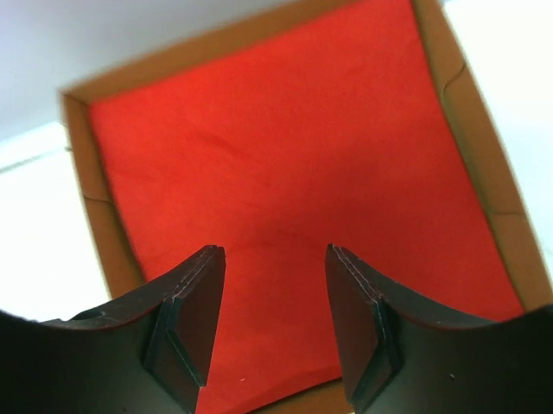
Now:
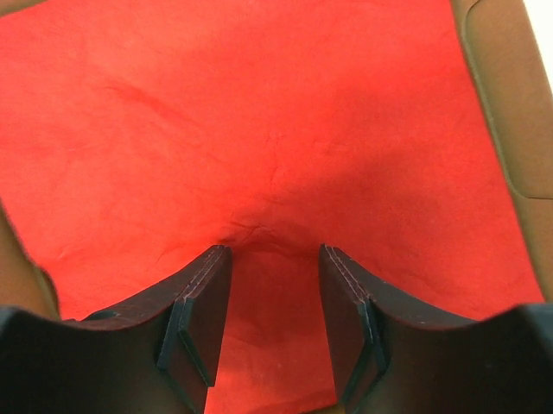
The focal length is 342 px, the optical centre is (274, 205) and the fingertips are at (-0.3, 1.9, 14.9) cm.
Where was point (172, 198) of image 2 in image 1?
[234, 211]
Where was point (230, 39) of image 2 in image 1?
[279, 102]
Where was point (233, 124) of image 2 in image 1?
[279, 159]
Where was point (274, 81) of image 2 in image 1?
[309, 130]
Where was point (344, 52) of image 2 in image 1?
[359, 113]
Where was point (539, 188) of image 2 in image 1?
[505, 208]
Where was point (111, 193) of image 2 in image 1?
[192, 208]
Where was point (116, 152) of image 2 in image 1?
[197, 179]
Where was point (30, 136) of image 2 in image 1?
[141, 169]
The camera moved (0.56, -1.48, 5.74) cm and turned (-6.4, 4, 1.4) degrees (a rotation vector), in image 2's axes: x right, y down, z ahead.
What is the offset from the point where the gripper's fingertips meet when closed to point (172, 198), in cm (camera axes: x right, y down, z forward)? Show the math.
Match in image 1: (234, 211)
Lens distortion: small
With the camera's turn undone = (234, 211) rotated by (6.4, -4, -1.4) degrees = (209, 174)
Parallax in x = 209 - 172 = 37 px
Pixels from centre = 209 - 274 = -65 px
Depth = (focal length * move right - pixels from centre * move ahead) / parallax = (342 * 0.56 - (-65) * 5.74) / 37 = (191.52 - (-373.1)) / 37 = 564.62 / 37 = 15.3 cm
Right of the camera = (x - centre x) * depth / focal length = (172 - 274) * 15.3 / 342 = -4.6 cm
Down from the camera = (y - centre y) * depth / focal length = (198 - 205) * 15.3 / 342 = -0.3 cm
From the fingertips = (right, down, depth) - fingertips = (-4.6, -0.3, 15.3) - (-0.3, 1.9, 14.9) = (-4.3, -2.2, 0.4) cm
Would the fingertips close on that exact spot? no
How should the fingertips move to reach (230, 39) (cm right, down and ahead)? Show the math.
Match in image 1: (279, 102)
Lens distortion: small
With the camera's turn undone = (279, 102) rotated by (6.4, -4, -1.4) degrees = (252, 59)
Parallax in x = 252 - 230 = 22 px
Pixels from centre = 252 - 274 = -22 px
Depth = (focal length * move right - pixels from centre * move ahead) / parallax = (342 * 0.56 - (-22) * 5.74) / 22 = (191.52 - (-126.28)) / 22 = 317.8 / 22 = 14.4 cm
Right of the camera ≈ -1.9 cm
Down from the camera ≈ -7.2 cm
From the fingertips = (right, down, depth) - fingertips = (-1.9, -7.2, 14.4) - (-0.3, 1.9, 14.9) = (-1.6, -9.1, -0.5) cm
Would the fingertips close on that exact spot? no
